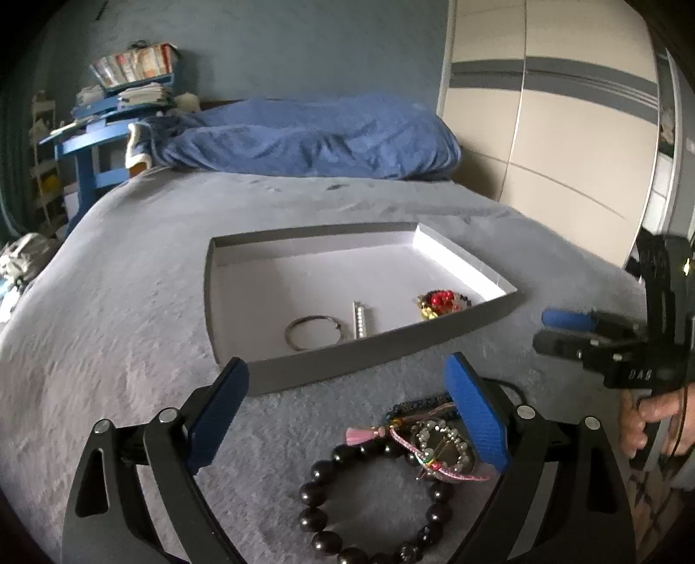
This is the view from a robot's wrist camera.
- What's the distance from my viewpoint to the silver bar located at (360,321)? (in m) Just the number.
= 0.23
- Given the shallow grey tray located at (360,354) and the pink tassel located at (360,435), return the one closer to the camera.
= pink tassel
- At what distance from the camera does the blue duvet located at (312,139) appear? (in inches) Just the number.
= 36
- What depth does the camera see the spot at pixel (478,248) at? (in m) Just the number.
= 0.43
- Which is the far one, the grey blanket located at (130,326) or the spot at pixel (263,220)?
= spot at pixel (263,220)
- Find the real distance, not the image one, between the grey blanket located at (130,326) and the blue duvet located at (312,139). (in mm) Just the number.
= 942
